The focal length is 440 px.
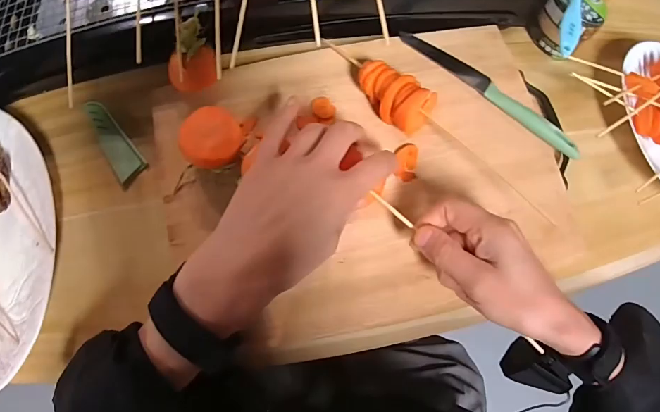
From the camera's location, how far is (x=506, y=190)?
0.346 metres

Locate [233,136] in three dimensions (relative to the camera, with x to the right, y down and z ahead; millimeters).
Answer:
(-74, -53, 324)

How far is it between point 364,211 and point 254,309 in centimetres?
13.2

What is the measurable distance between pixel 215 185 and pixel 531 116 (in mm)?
279

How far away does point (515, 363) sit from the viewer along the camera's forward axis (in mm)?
296

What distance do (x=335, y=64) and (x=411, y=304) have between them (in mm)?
210

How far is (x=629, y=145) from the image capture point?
15.06 inches

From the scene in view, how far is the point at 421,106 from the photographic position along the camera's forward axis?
1.086ft

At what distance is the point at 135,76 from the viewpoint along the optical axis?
0.379 metres

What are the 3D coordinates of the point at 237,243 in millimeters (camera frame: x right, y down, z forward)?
(-51, 21, 236)

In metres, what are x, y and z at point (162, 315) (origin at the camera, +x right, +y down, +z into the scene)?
(-0.098, 0.065, 0.236)

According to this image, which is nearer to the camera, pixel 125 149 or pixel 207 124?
pixel 207 124

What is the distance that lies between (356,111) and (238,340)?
0.211m

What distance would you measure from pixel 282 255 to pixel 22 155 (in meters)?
0.285

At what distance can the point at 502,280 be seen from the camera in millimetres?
259

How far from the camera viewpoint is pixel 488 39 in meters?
0.380

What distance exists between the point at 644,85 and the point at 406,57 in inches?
10.04

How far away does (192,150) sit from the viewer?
31.2cm

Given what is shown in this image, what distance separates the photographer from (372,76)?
1.109ft
